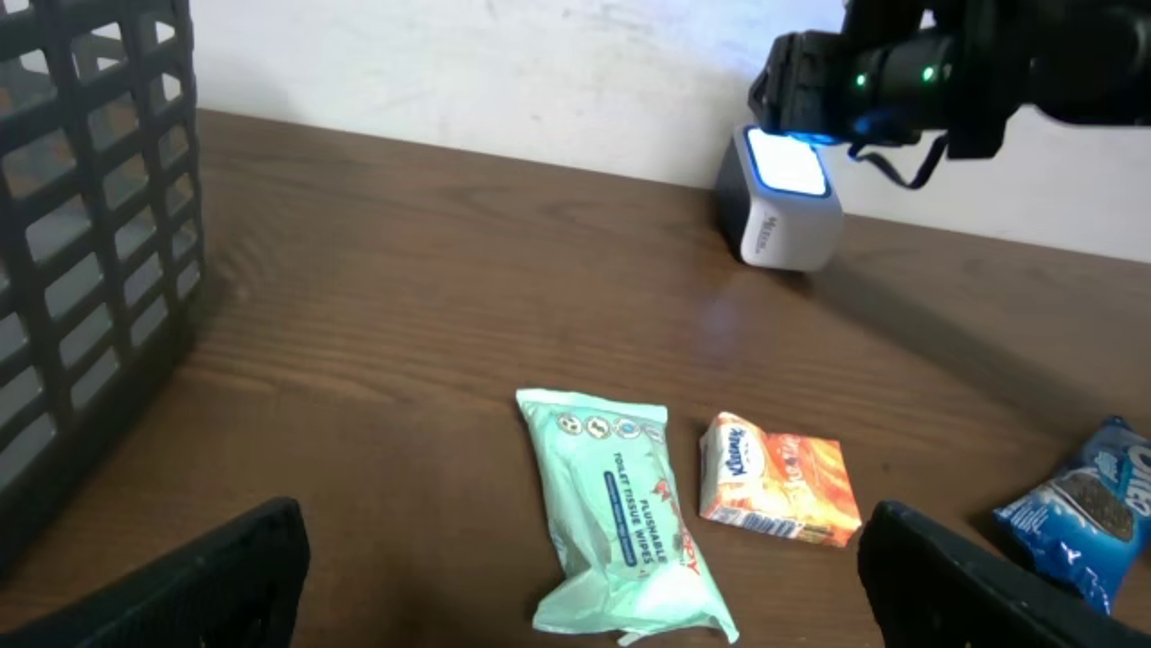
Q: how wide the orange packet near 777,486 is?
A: Close to 53 mm.
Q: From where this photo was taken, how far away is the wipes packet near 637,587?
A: 232 mm, roughly.
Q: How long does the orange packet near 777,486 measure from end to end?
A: Estimated 75 mm.
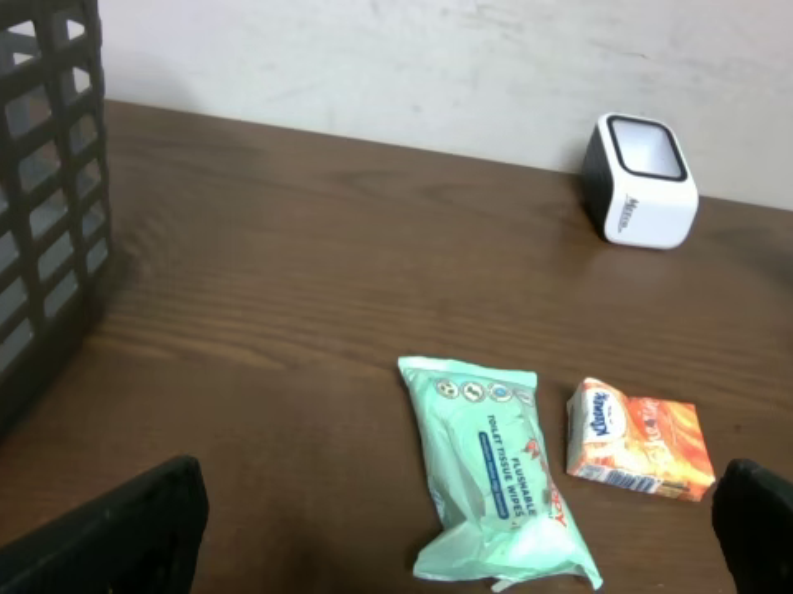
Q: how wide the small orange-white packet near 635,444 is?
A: Close to 53 mm.
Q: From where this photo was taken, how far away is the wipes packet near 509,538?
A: 230 mm, roughly.
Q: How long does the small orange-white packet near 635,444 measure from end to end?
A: Estimated 75 mm.
